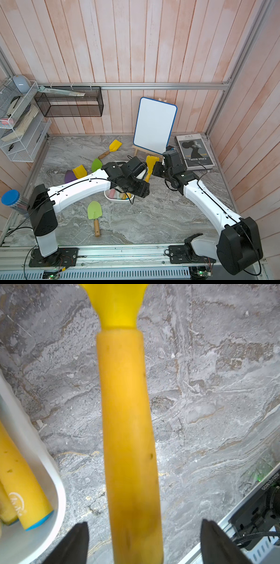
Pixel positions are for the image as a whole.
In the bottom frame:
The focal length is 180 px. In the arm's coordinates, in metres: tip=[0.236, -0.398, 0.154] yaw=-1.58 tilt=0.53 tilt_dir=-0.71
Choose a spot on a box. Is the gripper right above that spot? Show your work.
Box: pixel (57, 484)
Where the gripper would land: (144, 528)
Gap right in the image ≈ -0.046 m
Gap up in the image ≈ 0.003 m
Image right, in the arm's axes = (cos(yaw), sin(yaw)) = (cos(-1.58), sin(-1.58)) = (-0.009, -1.000)
Image up, in the arm's axes = (-sin(yaw), cos(yaw)) = (1.000, -0.009)
Move = gap right × image right + gap up × image up = -0.046 × (-0.009, -1.000) + 0.003 × (1.000, -0.009) = (0.003, 0.046) m
New position = tip + move = (0.236, -0.398) + (0.003, 0.046) = (0.239, -0.352) m
Distance to move = √(0.003² + 0.046²) = 0.046 m
Lined up (within 0.02 m)? 0.046 ≥ 0.02, so no
